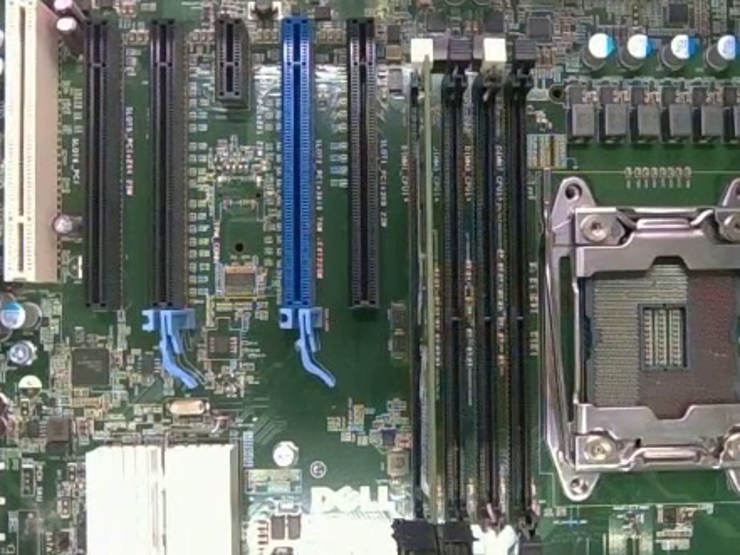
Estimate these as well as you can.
Prompt: Estimate the true distance between the spot at (661, 202) and the ram near (425, 275).
Response: approximately 8.1 cm

Prompt: Find the depth of the spot at (661, 202).
Response: approximately 21.2 cm

Prompt: What's the depth of the spot at (26, 440) in this frame?
Response: approximately 21.4 cm

Prompt: How far does the CPU socket near (672, 326) lie from the point of view of this shot?
Response: approximately 20.7 cm

Prompt: Estimate how far from the lens the ram near (425, 275) is.
Response: approximately 21.2 cm

Prompt: Is the spot at (495, 191) in excess of 10 cm from the lens?
Response: yes

Prompt: Checking: how far is the CPU socket near (672, 326) from the spot at (455, 19)?
Response: approximately 12.2 cm

